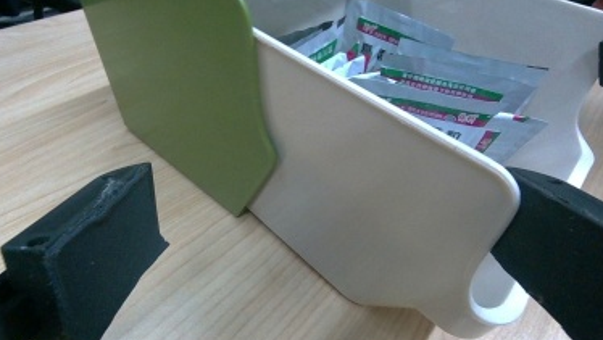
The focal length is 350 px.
> What's the depth of point [574, 273] in this frame in cm? No need to be exact. Just the number.
6
> what is distance between point [266, 123] and point [574, 273]
Give it in cm. No need to be exact. Just the number.
10
> Camera-to-point [266, 123] range in cm? No need to be exact. Just the number.
14
> What's the z-distance of point [58, 68] from the camera in cm? No need to be exact. Just the number.
30
> Can you tell me which is farther away, point [99, 263] or point [241, 165]?
point [241, 165]
> Would point [279, 197] be farther from the viewpoint than point [539, 226]? (Y/N)
Y
